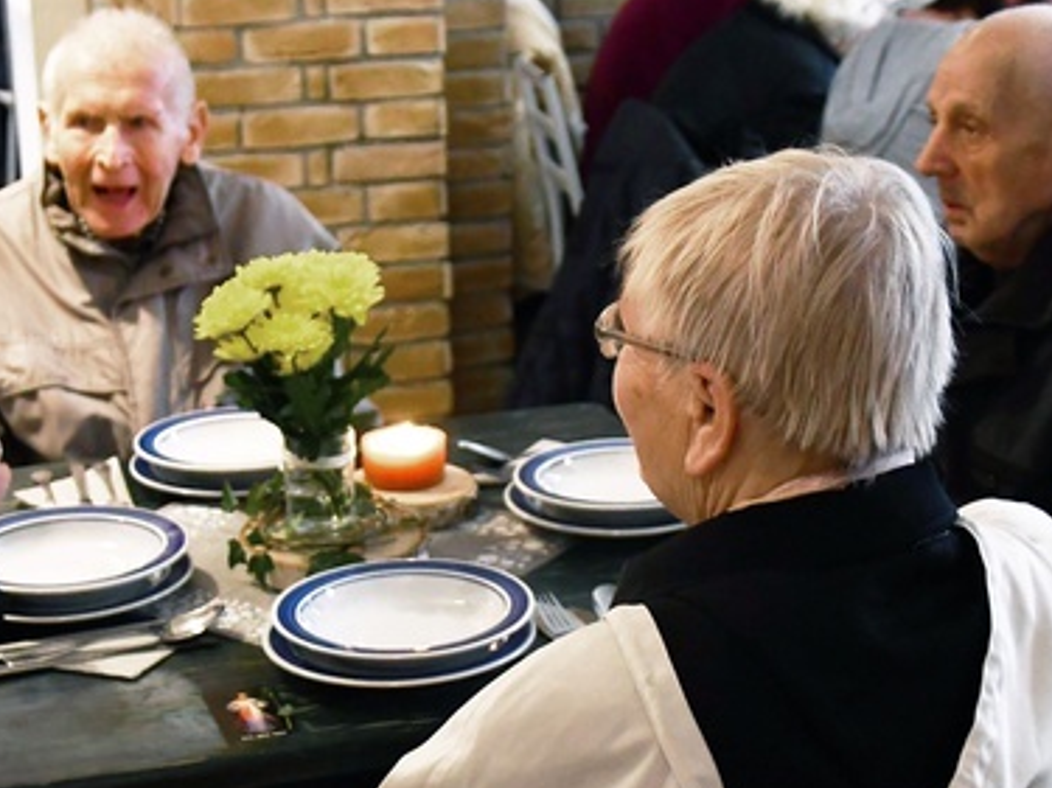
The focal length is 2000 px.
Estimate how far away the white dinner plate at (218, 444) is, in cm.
237.9
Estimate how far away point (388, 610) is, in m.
1.875
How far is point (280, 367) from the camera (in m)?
1.875
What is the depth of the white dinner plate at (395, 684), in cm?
176.5
